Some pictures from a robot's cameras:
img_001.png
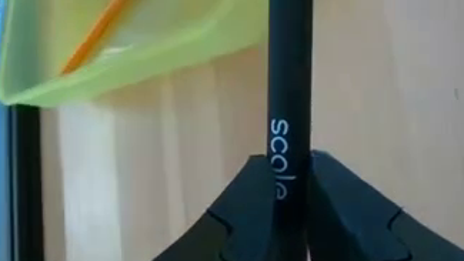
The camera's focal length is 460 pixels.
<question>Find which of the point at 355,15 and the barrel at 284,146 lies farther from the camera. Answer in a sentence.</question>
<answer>Looking at the point at 355,15 and the barrel at 284,146, the one further back is the point at 355,15.</answer>
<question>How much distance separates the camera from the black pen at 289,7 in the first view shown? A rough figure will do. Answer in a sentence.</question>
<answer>Seen from the camera, the black pen at 289,7 in the first view shown lies at a depth of 4 in.</answer>
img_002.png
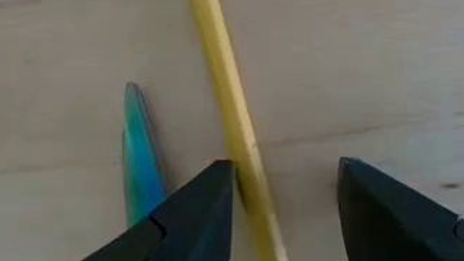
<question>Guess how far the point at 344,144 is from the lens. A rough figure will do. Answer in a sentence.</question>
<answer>Along the camera's viewing axis, the point at 344,144 is 4 in out.</answer>
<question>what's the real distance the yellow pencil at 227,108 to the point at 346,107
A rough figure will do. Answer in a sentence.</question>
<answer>The yellow pencil at 227,108 and the point at 346,107 sit about 1 in from each other.</answer>
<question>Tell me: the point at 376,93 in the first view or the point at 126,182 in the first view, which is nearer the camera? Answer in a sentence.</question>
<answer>Out of the point at 376,93 in the first view and the point at 126,182 in the first view, closest to the camera is the point at 376,93 in the first view.</answer>
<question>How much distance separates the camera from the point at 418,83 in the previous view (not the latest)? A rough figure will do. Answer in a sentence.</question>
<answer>The point at 418,83 in the previous view (not the latest) appears at a camera distance of 7 in.</answer>
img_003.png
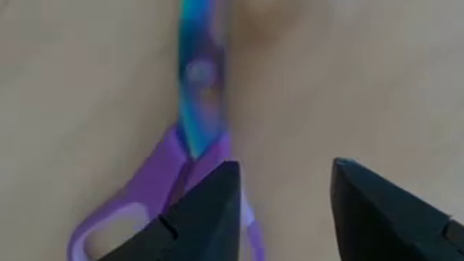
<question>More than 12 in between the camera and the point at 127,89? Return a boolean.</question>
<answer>false</answer>
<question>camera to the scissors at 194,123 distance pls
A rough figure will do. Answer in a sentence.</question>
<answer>The scissors at 194,123 appear at a camera distance of 7 in.</answer>
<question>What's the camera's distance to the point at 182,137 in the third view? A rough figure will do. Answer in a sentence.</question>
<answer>The camera depth at the point at 182,137 in the third view is 7 in.</answer>
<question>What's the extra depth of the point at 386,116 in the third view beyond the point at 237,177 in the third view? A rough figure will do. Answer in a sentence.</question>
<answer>From the camera, the point at 386,116 in the third view is more distant than the point at 237,177 in the third view by 3 in.</answer>
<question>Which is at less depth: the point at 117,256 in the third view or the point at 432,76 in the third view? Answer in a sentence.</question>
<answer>Of the point at 432,76 in the third view and the point at 117,256 in the third view, the one nearer the lens is the point at 117,256 in the third view.</answer>
